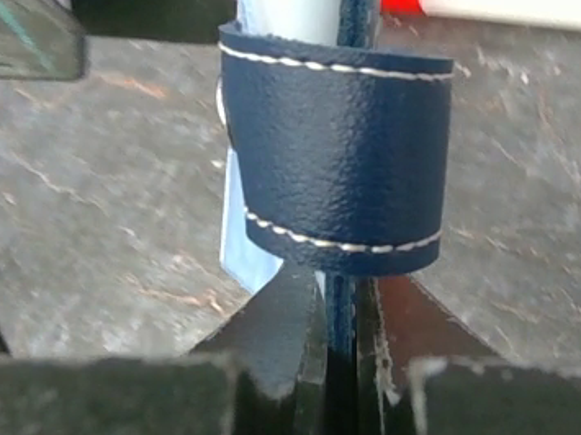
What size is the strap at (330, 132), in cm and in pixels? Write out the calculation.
Physical span ≈ 2.6 cm
Edges: (319, 269), (338, 48)
Apparent span = √((338 - 319)² + (269 - 48)²) = 222 px
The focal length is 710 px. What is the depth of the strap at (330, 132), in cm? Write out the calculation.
Depth = focal length × physical span / apparent span = 710 × 2.6 / 222 = 8.3 cm
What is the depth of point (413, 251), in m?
0.09
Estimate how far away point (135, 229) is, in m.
0.41
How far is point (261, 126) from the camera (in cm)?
8.5
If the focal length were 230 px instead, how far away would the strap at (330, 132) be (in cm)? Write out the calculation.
Depth = focal length × physical span / apparent span = 230 × 2.6 / 222 = 2.7 cm
